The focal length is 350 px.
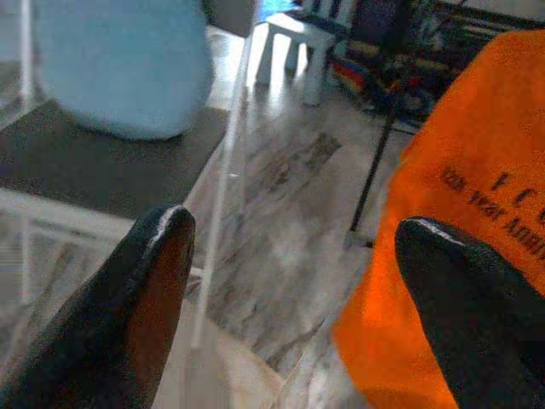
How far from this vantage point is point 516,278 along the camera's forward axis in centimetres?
6.7

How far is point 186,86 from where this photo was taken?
0.552 m

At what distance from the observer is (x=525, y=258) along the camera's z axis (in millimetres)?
371

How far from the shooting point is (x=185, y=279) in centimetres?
9.4

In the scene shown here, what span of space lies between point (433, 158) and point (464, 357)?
439mm

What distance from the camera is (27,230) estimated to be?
0.717m

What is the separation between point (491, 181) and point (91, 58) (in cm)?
59.8

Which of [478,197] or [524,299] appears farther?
[478,197]

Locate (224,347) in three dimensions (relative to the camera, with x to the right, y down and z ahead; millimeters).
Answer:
(-110, 318, 763)

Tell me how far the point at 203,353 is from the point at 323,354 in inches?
10.60

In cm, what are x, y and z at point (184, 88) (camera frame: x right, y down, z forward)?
(-14.4, -18.7, 55.2)

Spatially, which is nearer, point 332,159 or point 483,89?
point 483,89

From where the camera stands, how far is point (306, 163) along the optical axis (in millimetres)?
1193

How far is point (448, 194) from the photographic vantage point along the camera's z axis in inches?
17.70

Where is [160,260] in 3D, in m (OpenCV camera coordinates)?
(-0.024, 0.012, 0.072)

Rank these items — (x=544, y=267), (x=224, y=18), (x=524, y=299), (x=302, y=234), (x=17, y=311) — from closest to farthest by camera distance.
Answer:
1. (x=524, y=299)
2. (x=544, y=267)
3. (x=224, y=18)
4. (x=17, y=311)
5. (x=302, y=234)

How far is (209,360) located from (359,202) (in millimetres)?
522

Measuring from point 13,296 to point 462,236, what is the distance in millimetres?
967

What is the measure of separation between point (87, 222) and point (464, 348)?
20.49 inches

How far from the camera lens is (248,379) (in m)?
0.726

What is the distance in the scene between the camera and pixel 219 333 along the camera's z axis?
78.1 cm

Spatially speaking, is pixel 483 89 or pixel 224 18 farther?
pixel 224 18

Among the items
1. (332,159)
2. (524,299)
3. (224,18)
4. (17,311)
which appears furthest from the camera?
(332,159)
